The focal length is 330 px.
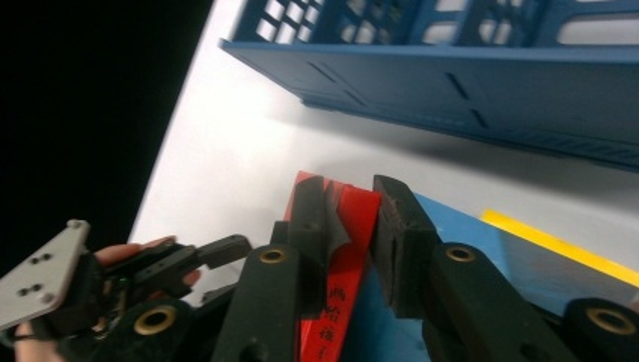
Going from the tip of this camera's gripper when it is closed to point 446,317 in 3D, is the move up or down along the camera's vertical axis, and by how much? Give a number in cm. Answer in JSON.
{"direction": "down", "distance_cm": 2.0}

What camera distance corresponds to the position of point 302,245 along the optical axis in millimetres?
76

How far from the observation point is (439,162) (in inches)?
8.23

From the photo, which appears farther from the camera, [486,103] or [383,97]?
[383,97]

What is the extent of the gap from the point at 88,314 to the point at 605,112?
285 mm

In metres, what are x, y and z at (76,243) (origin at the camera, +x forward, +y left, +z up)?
(0.224, 0.167, -0.043)

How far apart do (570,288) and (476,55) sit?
96mm

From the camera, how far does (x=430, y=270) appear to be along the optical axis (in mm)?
72

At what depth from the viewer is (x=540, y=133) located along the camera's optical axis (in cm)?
15.2

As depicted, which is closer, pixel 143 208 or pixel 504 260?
pixel 504 260

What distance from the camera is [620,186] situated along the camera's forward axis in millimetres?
151

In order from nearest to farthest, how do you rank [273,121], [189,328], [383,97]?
1. [189,328]
2. [383,97]
3. [273,121]

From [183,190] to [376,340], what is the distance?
0.31 m

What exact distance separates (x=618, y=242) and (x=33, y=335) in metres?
0.31

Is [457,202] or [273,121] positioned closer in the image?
[457,202]

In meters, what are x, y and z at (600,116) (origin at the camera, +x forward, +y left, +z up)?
(0.117, -0.101, 0.023)

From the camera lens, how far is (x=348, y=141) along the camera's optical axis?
10.20 inches

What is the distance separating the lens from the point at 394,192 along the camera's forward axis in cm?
9.4

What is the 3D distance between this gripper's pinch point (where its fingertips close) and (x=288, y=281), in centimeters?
5.4

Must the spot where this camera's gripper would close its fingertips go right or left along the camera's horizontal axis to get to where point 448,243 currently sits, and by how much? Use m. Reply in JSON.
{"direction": "right", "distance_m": 0.021}

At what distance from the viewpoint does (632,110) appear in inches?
4.14

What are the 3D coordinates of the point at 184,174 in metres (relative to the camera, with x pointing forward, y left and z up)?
(0.411, 0.169, 0.009)

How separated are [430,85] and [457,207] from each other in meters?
0.08

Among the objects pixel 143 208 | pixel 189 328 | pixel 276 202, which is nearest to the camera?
pixel 189 328

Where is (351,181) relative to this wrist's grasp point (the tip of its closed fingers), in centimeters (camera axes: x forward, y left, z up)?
(13.5, -1.6, 0.6)

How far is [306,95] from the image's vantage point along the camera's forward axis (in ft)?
0.89

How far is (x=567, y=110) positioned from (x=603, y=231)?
70 millimetres
